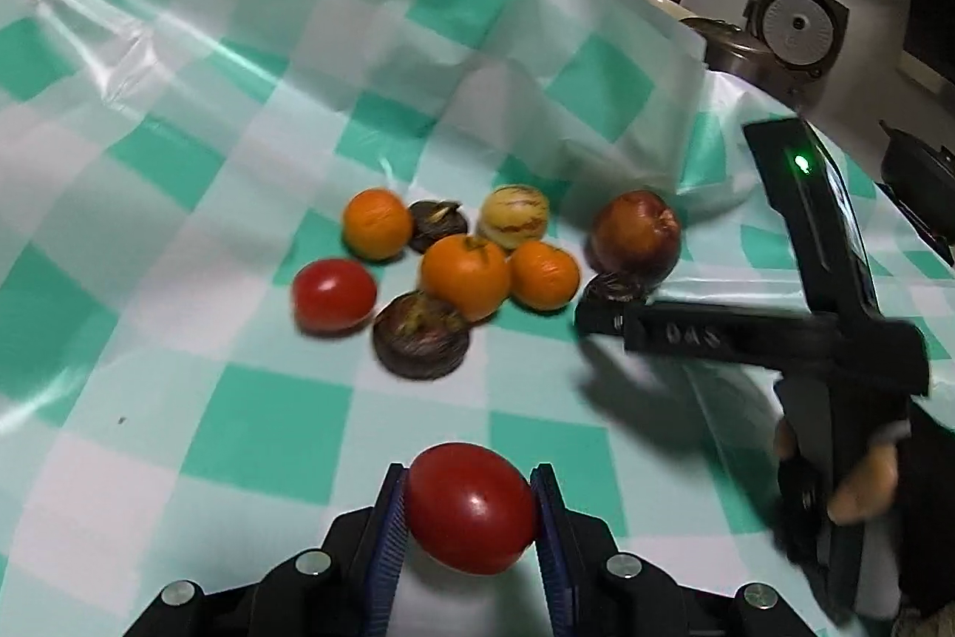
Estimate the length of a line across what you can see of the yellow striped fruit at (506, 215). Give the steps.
True span ≈ 4.4 cm
Edges: (480, 210), (548, 225)
Span in the image = √((548 − 480)² + (225 − 210)²) = 70 px
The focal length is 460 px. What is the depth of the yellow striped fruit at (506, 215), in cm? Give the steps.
Distance = focal length × true span / span in the image = 460 × 4.4 / 70 = 28.9 cm
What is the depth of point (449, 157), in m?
0.297
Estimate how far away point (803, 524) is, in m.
0.156
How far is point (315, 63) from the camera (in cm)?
23.9
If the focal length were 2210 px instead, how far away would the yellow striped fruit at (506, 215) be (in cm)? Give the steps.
Distance = focal length × true span / span in the image = 2210 × 4.4 / 70 = 138.9 cm
